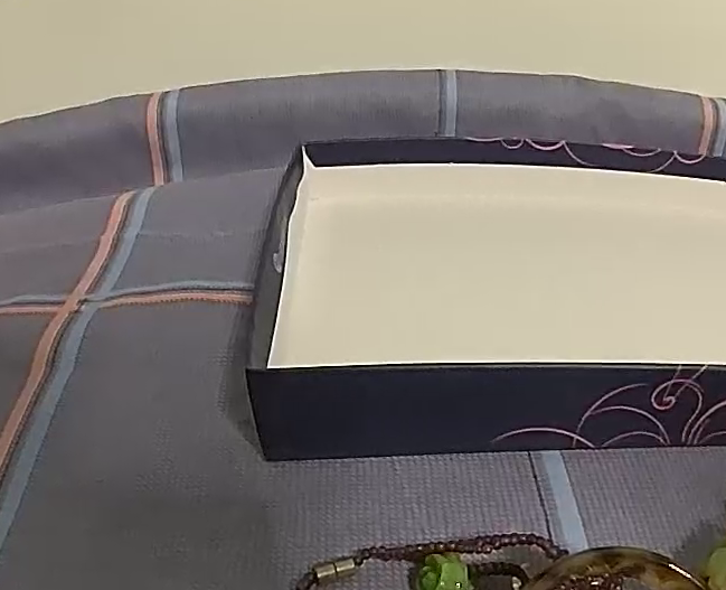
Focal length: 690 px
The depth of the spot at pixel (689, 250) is 298 mm.
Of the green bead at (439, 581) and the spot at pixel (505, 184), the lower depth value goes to the green bead at (439, 581).
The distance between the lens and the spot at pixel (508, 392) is 178 mm.
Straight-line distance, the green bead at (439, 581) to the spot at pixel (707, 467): 96 mm.
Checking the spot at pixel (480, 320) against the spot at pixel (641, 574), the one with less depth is the spot at pixel (641, 574).
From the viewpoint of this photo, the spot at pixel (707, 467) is 184 mm away.
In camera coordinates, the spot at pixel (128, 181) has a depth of 412 mm.
